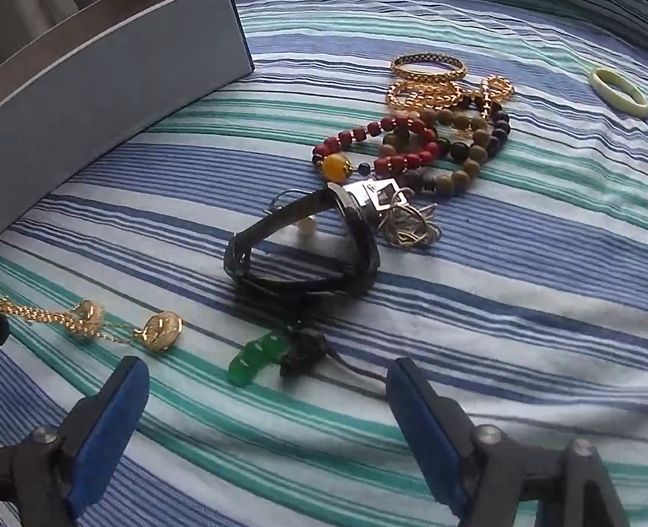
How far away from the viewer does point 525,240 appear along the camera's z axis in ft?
0.559

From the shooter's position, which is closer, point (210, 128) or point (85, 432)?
point (85, 432)

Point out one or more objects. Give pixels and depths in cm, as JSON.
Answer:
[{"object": "green pendant", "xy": [255, 357], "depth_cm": 15.0}]

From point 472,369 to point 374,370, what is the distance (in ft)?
0.139

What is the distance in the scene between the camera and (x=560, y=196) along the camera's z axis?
0.183 metres

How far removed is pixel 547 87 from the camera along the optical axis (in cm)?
24.5

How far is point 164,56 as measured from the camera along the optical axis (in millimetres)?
239

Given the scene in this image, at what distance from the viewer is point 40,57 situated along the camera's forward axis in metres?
0.344

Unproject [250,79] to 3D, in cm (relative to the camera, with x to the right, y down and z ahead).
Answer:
(-6.0, -16.2, 28.5)

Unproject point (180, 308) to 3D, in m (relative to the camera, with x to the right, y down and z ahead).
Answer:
(-0.071, 0.023, 0.169)

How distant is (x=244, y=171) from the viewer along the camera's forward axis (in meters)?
0.217

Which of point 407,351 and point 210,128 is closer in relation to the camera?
point 407,351

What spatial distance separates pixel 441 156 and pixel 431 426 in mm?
166

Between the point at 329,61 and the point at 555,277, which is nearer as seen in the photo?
the point at 555,277

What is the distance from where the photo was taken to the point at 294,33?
0.333 metres

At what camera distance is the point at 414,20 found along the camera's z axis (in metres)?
0.329

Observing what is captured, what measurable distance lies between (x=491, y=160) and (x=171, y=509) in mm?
249

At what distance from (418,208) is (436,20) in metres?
0.294
